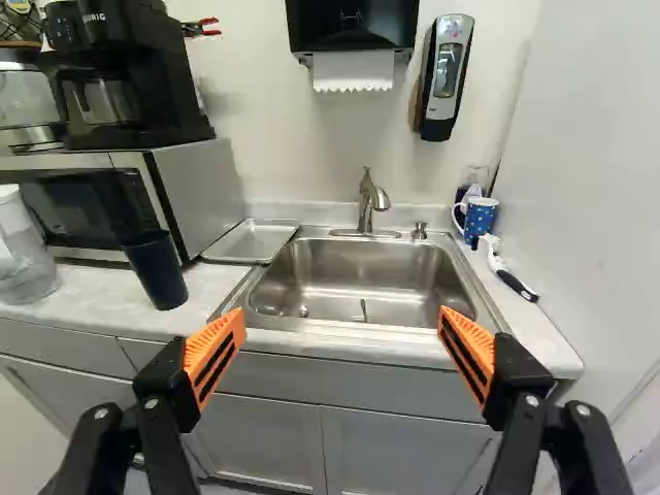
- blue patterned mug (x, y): (480, 221)
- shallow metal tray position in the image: (252, 242)
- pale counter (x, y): (91, 308)
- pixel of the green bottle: no green bottle in view
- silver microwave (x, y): (197, 197)
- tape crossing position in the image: not visible
